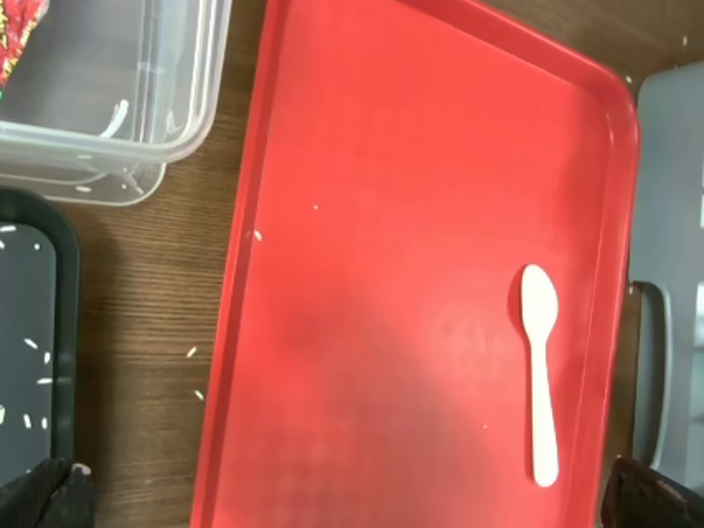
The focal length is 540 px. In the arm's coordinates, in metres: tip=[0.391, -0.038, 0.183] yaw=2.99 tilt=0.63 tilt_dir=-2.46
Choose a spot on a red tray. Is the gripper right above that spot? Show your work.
Red tray: at (441, 164)
Going straight down, the gripper lands at: (176, 360)
Error right in the picture ≈ 0.159 m
Error up in the picture ≈ 0.117 m
Picture right, in the arm's axes = (cos(yaw), sin(yaw)) = (cos(2.99), sin(2.99)) = (-0.989, 0.151)
Picture up, in the arm's axes = (-sin(yaw), cos(yaw)) = (-0.151, -0.989)
Move = error right · picture right + error up · picture up = 0.159 · (-0.989, 0.151) + 0.117 · (-0.151, -0.989) = (-0.175, -0.092) m
Target = tip + move = (0.391, -0.038) + (-0.175, -0.092) = (0.216, -0.130) m
Distance to move = √((-0.175)² + (-0.092)²) = 0.198 m
Lined up (within 0.02 m)? 0.198 ≥ 0.02, so no
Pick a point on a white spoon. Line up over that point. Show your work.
White spoon: at (539, 304)
Going straight down, the gripper lands at: (176, 360)
Error right in the picture ≈ 0.242 m
Error up in the picture ≈ 0.029 m
Picture right, in the arm's axes = (cos(yaw), sin(yaw)) = (cos(2.99), sin(2.99)) = (-0.989, 0.151)
Picture up, in the arm's axes = (-sin(yaw), cos(yaw)) = (-0.151, -0.989)
Move = error right · picture right + error up · picture up = 0.242 · (-0.989, 0.151) + 0.029 · (-0.151, -0.989) = (-0.244, 0.008) m
Target = tip + move = (0.391, -0.038) + (-0.244, 0.008) = (0.147, -0.030) m
Distance to move = √((-0.244)² + 0.008²) = 0.244 m
Lined up already (within 0.02 m)? 0.244 ≥ 0.02, so no
